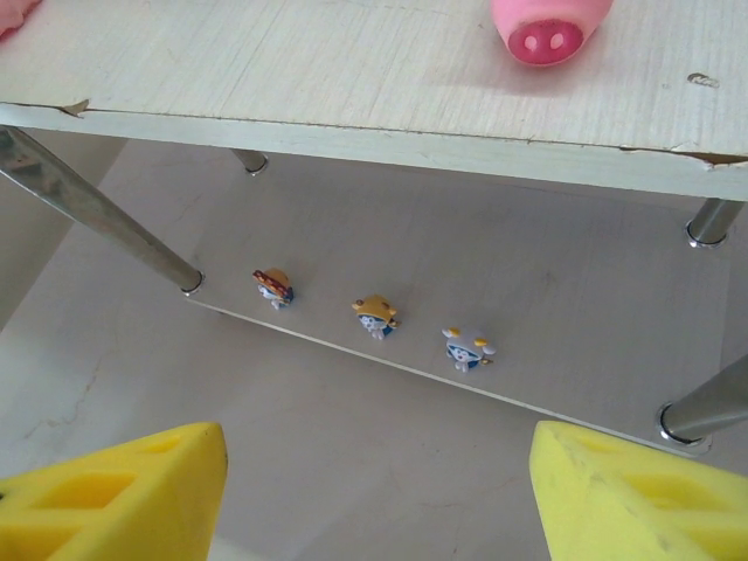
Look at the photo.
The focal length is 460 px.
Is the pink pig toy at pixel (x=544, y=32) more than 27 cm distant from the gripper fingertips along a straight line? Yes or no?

No.

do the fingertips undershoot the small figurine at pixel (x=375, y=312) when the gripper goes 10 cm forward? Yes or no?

Yes.

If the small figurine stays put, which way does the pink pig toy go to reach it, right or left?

Left.

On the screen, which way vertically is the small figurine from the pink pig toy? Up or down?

Down.

